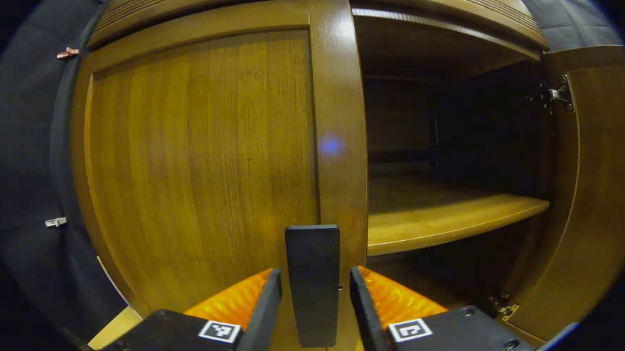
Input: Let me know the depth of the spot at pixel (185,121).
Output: 5 inches
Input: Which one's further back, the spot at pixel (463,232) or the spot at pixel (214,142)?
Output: the spot at pixel (463,232)
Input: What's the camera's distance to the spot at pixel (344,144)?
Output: 6 inches
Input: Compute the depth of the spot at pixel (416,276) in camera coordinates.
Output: 18 inches
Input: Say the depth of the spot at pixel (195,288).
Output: 7 inches
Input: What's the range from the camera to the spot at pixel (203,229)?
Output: 6 inches
